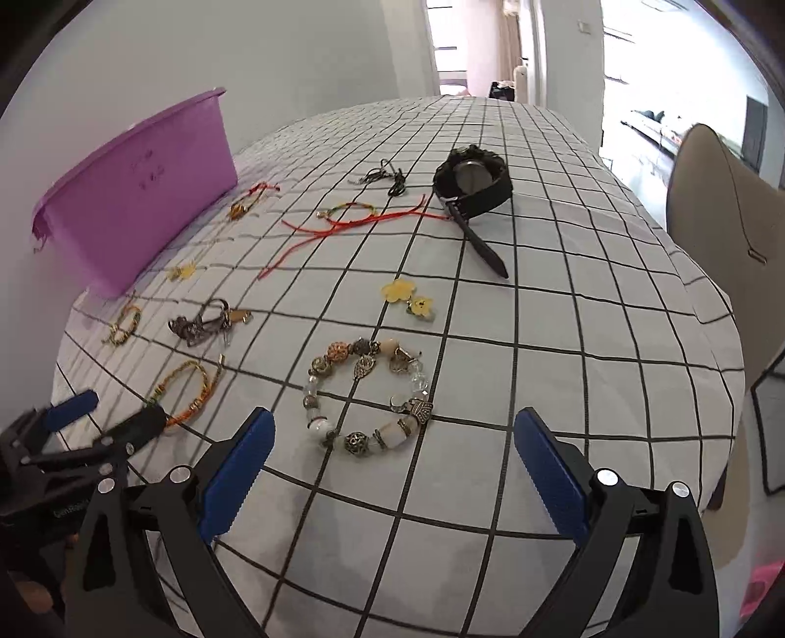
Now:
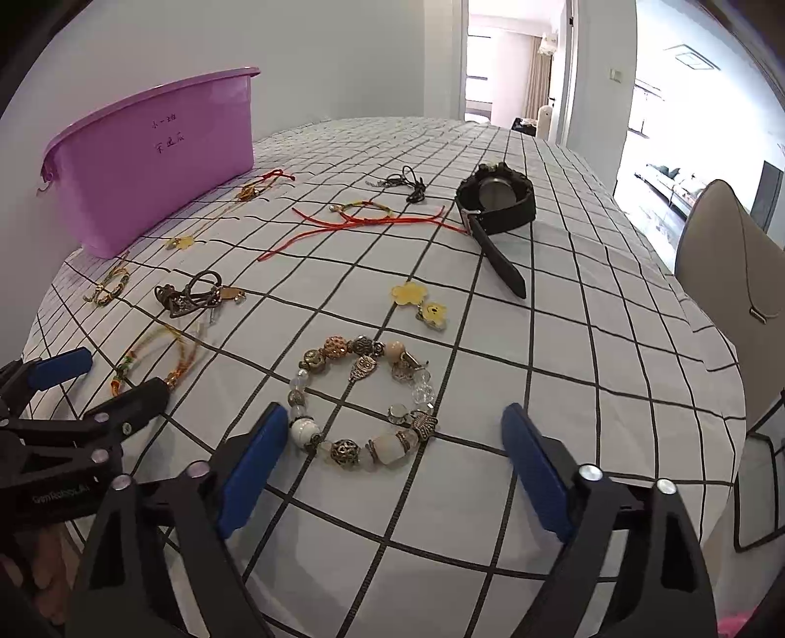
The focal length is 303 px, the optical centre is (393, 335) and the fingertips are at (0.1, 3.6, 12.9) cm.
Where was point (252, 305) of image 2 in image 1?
[260, 324]
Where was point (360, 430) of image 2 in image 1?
[367, 421]
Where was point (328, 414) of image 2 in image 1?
[339, 411]
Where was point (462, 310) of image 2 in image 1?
[449, 299]
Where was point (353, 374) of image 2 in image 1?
[357, 373]
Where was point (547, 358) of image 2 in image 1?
[533, 333]
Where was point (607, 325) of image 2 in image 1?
[592, 291]
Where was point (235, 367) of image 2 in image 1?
[255, 383]
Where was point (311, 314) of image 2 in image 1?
[313, 323]
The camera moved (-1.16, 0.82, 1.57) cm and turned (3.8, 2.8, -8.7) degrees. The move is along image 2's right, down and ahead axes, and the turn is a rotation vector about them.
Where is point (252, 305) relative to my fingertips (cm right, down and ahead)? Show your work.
Same point in image 1: (260, 324)
Lens distortion: small
Without the rotation = (260, 324) rotated by (-3.8, -2.8, 8.7) degrees = (244, 322)
Parallax in y = 322 − 305 = 17 px
Pixels from centre = 322 − 335 = -13 px
Depth = (focal length × move down − pixels from centre × move ahead) / parallax = (303 × 0.82 − (-13) × 1.57) / 17 = (248.46 − (-20.41)) / 17 = 268.87 / 17 = 15.8 cm
Right of the camera ≈ -8.0 cm
Down from the camera ≈ -1.7 cm
Offset = (right, down, depth) − fingertips = (-8.0, -1.7, 15.8) − (0.1, 3.6, 12.9) = (-8.1, -5.3, 2.9) cm
If I closed now, would that point be between the fingertips? no
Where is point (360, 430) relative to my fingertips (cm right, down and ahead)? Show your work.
Same point in image 1: (367, 421)
Lens distortion: small
Without the rotation = (367, 421) rotated by (-3.8, -2.8, 8.7) degrees = (337, 437)
Parallax in x = 337 − 360 = -23 px
Pixels from centre = 337 − 393 = -56 px
Depth = (focal length × move right − pixels from centre × move ahead) / parallax = (303 × (-1.16) − (-56) × 1.57) / (-23) = (-351.48 − (-87.92)) / (-23) = -263.56 / (-23) = 11.5 cm
Right of the camera = (x − centre x) × depth / focal length = (360 − 393) × 11.5 / 303 = -1.3 cm
Down from the camera = (y − centre y) × depth / focal length = (430 − 335) × 11.5 / 303 = 3.6 cm
Offset = (right, down, depth) − fingertips = (-1.3, 3.6, 11.5) − (0.1, 3.6, 12.9) = (-1.4, 0.0, -1.4) cm
If I closed now, would that point be between the fingertips? yes
